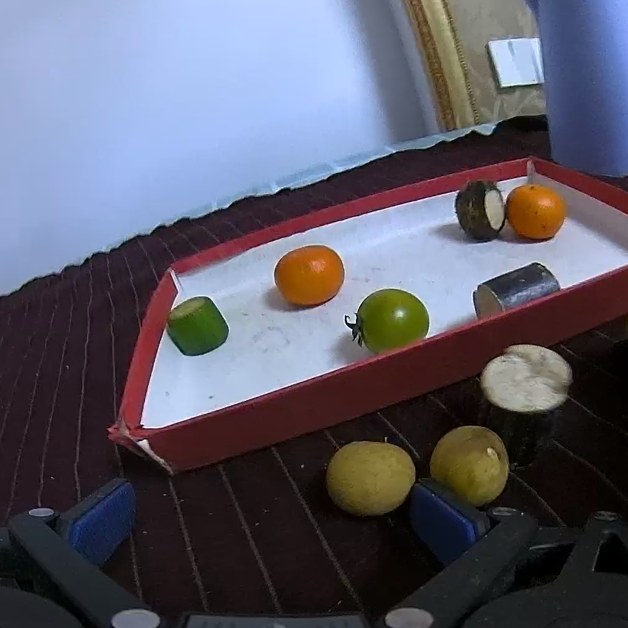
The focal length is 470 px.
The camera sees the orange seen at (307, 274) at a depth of 28 centimeters.
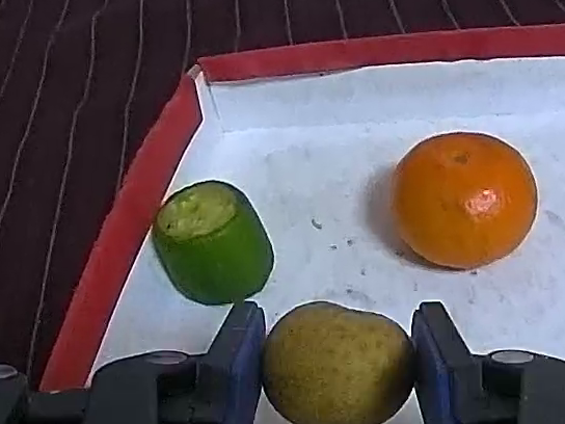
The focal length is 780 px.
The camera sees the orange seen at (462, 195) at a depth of 22 centimeters.
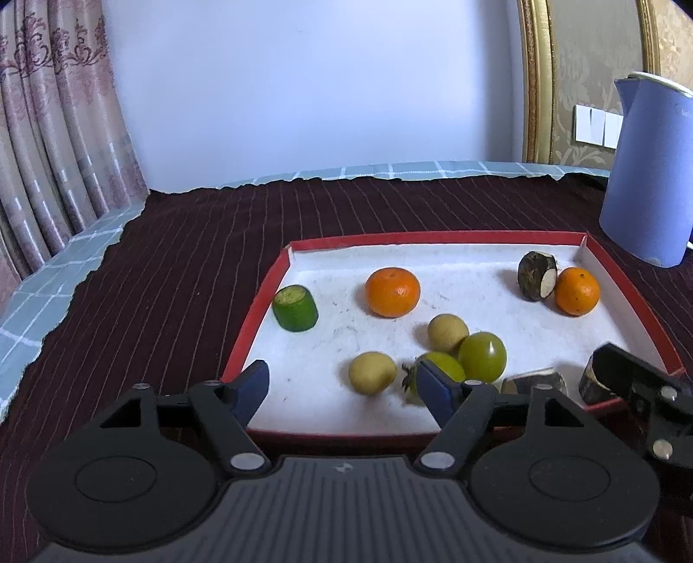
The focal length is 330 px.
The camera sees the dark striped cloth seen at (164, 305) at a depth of 31 centimeters.
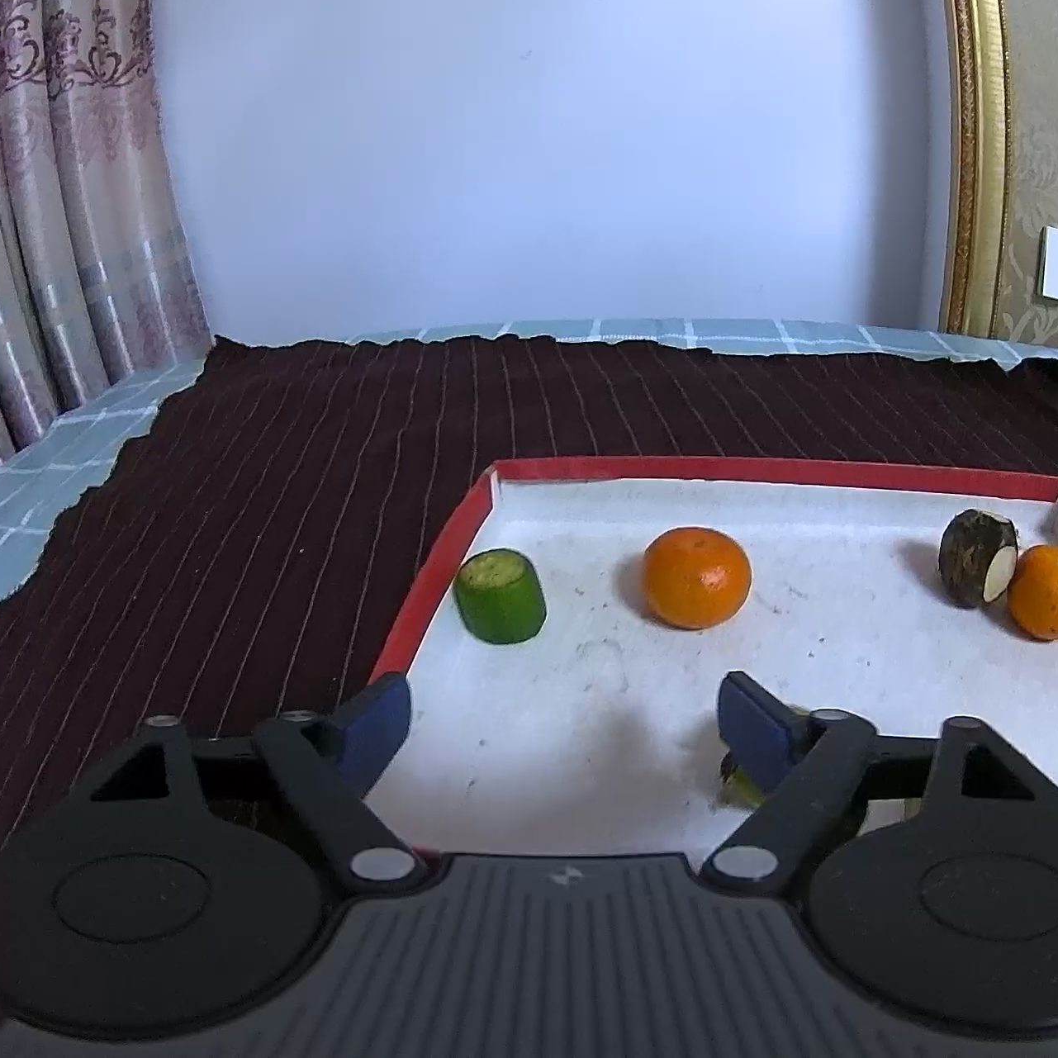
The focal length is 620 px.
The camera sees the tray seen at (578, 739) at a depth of 21 centimeters.
